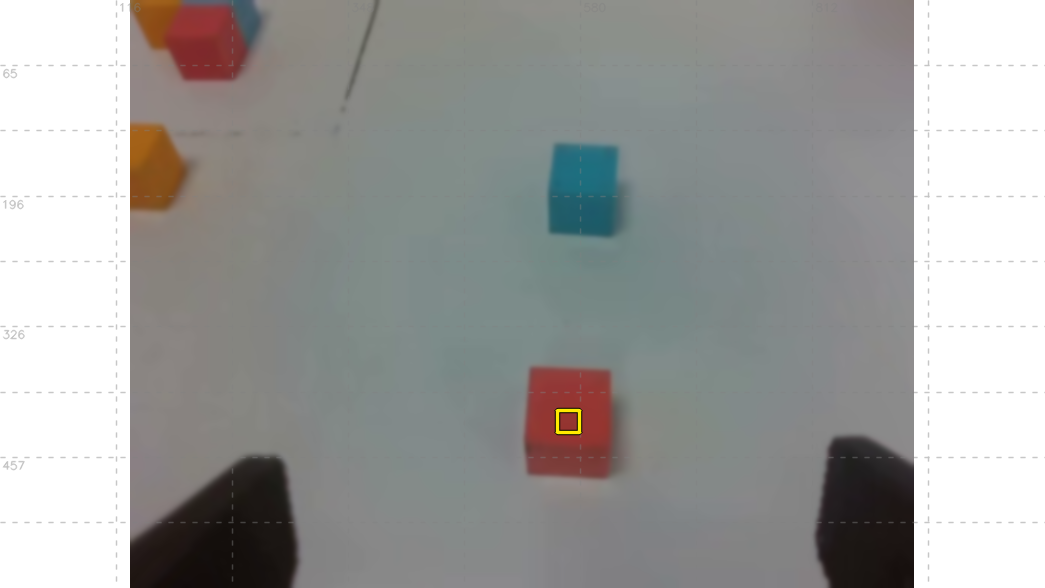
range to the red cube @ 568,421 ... 334 millimeters
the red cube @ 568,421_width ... 47 millimeters
